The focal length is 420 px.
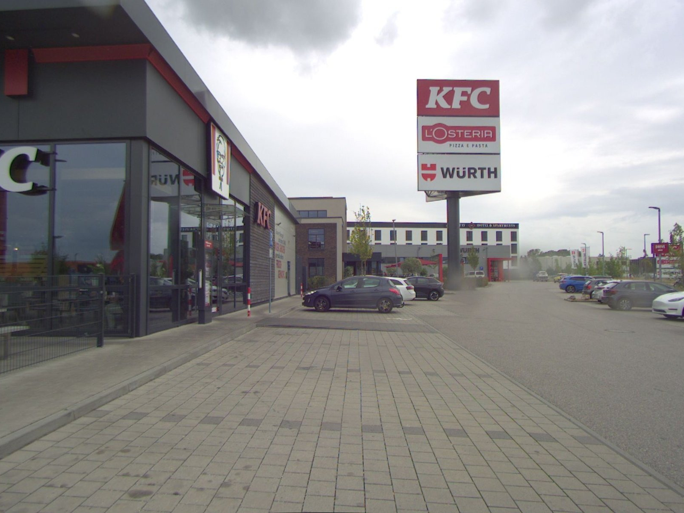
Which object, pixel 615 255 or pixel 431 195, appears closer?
pixel 431 195

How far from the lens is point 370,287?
17.5m

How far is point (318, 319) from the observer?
12.3m

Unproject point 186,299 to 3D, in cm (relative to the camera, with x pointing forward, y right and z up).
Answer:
(1379, -520, -136)

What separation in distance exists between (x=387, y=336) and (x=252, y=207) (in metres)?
10.5

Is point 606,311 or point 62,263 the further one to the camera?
point 62,263

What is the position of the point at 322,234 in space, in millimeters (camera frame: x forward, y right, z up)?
(42483, -1998, 2080)

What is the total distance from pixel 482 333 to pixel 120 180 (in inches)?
361

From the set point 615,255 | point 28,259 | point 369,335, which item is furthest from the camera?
point 615,255

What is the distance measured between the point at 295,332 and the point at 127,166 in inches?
203

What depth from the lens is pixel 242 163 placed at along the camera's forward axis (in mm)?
16671

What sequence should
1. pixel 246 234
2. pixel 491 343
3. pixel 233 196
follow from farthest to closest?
1. pixel 246 234
2. pixel 233 196
3. pixel 491 343

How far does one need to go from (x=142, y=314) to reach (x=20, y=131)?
182 inches

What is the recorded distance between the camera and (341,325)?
451 inches

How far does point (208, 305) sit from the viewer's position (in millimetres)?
13151

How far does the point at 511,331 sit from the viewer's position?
37.3 ft

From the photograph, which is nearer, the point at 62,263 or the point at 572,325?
the point at 572,325

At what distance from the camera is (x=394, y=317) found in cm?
1417

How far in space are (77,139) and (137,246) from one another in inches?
99.9

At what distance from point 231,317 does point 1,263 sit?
789cm

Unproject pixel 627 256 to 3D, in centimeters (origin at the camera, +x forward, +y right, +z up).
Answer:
(6045, 3957, -6)

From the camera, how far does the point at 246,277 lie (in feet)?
57.2

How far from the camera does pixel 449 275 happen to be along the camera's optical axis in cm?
4231
